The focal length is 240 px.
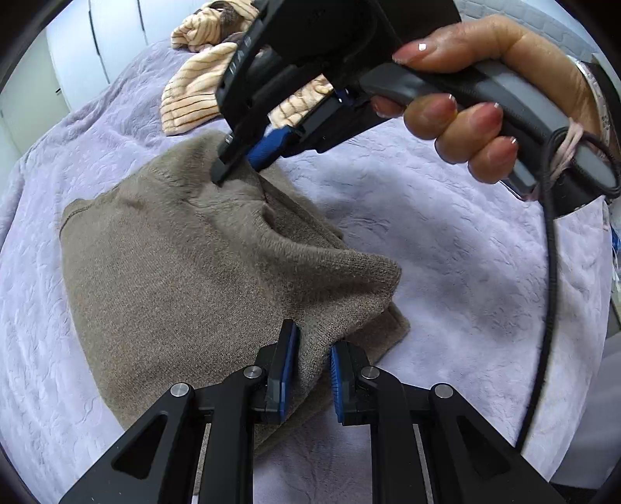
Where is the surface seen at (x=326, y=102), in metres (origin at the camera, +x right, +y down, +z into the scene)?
(0.009, -0.107, 0.132)

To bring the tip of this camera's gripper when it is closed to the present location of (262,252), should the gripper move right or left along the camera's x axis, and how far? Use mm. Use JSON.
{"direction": "left", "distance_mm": 28}

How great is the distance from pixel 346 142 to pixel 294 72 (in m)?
0.201

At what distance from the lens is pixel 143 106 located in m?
0.300

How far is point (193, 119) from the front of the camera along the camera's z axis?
307 millimetres

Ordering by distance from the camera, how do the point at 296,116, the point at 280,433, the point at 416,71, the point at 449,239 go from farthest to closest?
the point at 296,116 > the point at 449,239 > the point at 280,433 > the point at 416,71

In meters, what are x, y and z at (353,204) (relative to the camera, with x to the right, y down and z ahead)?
(0.039, -0.057, 0.220)

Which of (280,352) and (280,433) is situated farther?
(280,433)

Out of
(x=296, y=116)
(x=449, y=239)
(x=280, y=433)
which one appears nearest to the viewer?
(x=280, y=433)

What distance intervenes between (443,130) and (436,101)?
0.012m

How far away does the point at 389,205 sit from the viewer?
0.722 feet

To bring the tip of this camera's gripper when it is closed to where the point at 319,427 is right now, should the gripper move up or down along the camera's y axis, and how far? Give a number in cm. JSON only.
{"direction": "down", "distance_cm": 6.6}

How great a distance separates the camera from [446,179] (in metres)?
0.246

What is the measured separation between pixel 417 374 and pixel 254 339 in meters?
0.109

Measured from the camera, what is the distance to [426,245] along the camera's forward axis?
197 mm

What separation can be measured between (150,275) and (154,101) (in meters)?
0.410

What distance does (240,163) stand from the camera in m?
0.154

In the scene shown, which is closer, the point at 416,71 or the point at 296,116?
the point at 416,71

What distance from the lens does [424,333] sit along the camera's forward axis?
15.6 cm

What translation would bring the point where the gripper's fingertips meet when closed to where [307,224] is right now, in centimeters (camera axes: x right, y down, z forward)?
(-0.3, -6.1, 2.4)

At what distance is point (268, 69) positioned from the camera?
86mm

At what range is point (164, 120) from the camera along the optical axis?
11.73 inches

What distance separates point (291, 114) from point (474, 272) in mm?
297

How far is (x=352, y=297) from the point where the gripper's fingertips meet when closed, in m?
0.028

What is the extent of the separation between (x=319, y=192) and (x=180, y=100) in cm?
31.7

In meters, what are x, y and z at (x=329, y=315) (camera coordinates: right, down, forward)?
(0.009, 0.027, 0.127)

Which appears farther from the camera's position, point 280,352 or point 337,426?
point 337,426
